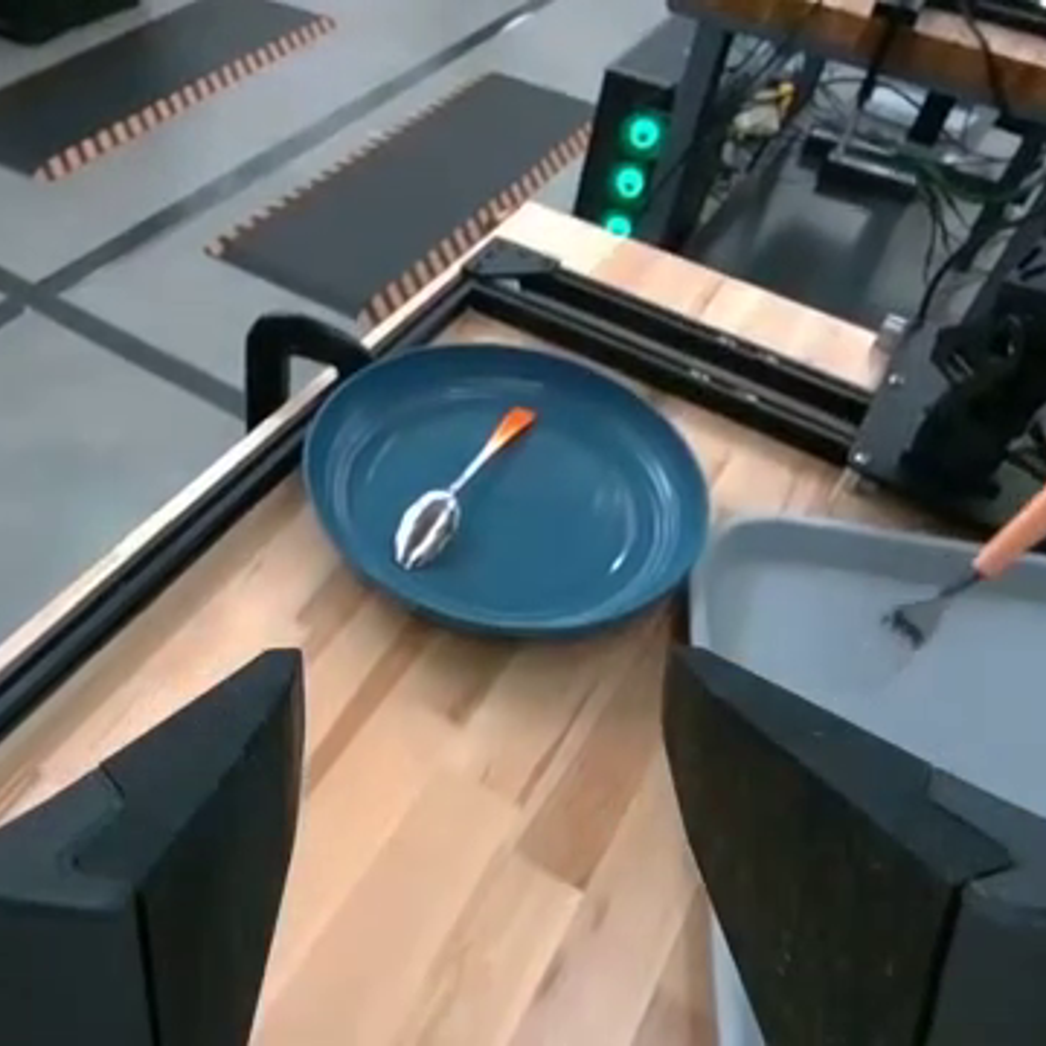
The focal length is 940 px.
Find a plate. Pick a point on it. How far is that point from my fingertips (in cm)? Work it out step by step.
Where the fingertips would meet: pixel (497, 696), depth ≈ 11.0 cm
Plate: pixel (582, 536), depth ≈ 59.0 cm
Ahead = object depth − fingertip depth = 59.0 − 11.0 = 48.0 cm
Right of the fingertips ≈ 9.8 cm
Down from the fingertips ≈ -1.6 cm
Total distance = √(ahead² + right² + down²) = √(48.0² + 9.8² + (-1.6)²) = 49.0 cm
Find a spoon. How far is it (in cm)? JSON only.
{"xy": [425, 527], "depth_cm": 57.5}
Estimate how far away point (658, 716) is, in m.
0.51
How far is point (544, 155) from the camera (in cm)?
289.7
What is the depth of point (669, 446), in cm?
60.6
